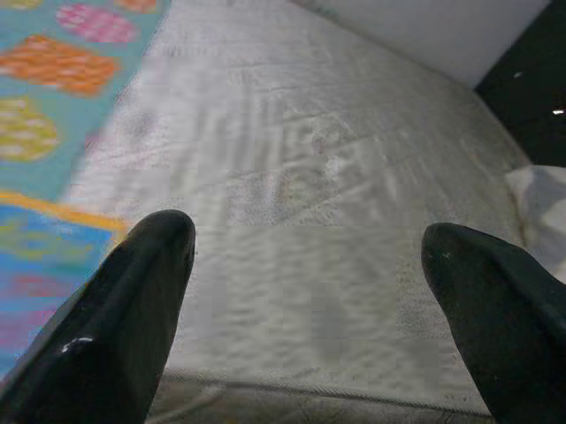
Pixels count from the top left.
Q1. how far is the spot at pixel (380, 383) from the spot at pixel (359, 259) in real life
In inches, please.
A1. 7.1 inches.

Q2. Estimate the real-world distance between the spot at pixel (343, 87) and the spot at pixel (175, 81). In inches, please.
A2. 19.5 inches.

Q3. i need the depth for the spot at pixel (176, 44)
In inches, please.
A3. 29.4 inches.

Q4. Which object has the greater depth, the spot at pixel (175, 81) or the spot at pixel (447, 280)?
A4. The spot at pixel (175, 81).

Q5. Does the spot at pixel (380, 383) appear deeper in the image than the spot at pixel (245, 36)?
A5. No.

